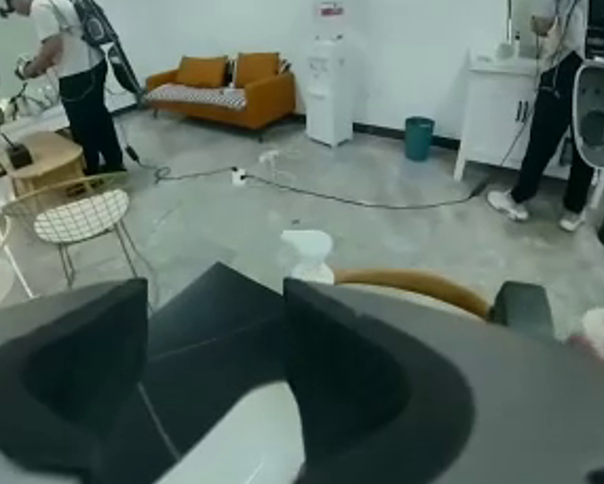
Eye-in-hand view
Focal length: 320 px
Q1. i need the depth for the bottle at (309, 252)
Use m. Write "absent" for anything that's not in the picture.
A1. The camera is 0.35 m from the bottle at (309, 252).

